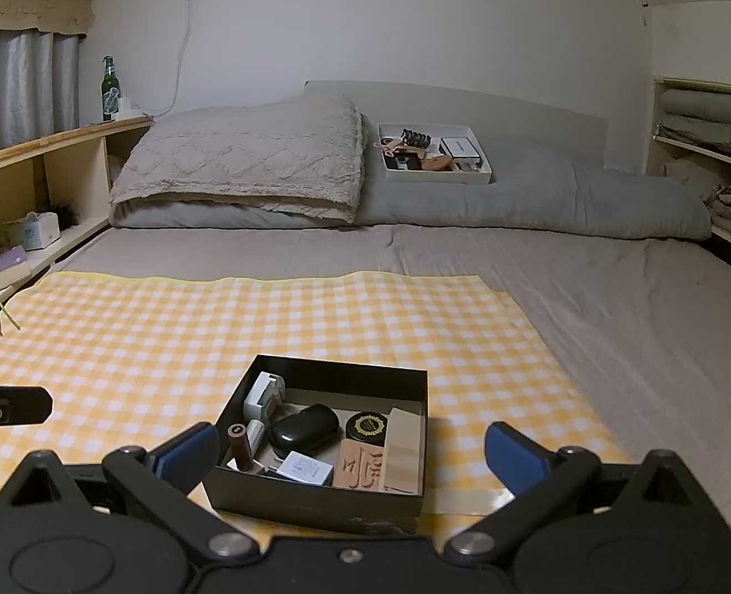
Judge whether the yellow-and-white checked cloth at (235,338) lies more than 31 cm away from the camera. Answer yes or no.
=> Yes
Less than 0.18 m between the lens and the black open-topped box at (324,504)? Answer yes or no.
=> No
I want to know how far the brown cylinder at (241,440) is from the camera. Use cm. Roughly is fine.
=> 32 cm, roughly.
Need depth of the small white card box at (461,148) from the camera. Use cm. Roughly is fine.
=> 119 cm or so.
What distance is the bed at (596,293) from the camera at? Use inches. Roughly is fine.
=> It's 31 in away.
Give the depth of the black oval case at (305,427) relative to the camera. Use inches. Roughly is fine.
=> Roughly 16 in from the viewpoint.
